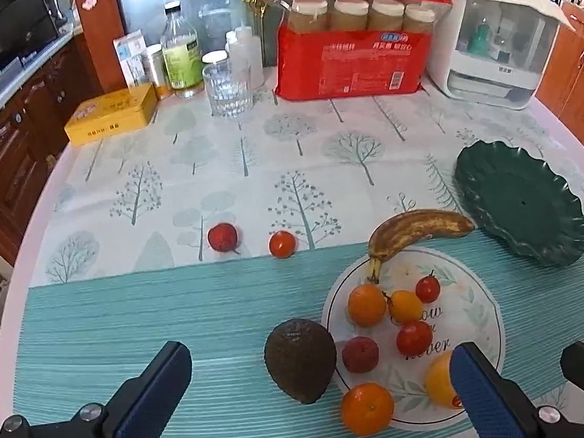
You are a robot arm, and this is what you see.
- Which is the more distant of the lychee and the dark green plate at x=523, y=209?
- The dark green plate is deeper.
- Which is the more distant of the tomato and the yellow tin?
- The yellow tin is deeper.
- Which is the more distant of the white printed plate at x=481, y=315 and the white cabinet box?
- The white cabinet box is deeper.
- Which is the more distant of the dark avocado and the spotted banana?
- The spotted banana is deeper.
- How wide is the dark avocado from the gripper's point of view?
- It measures about 6.3 cm.
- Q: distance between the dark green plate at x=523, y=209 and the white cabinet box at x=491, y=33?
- My estimate is 37.3 cm.
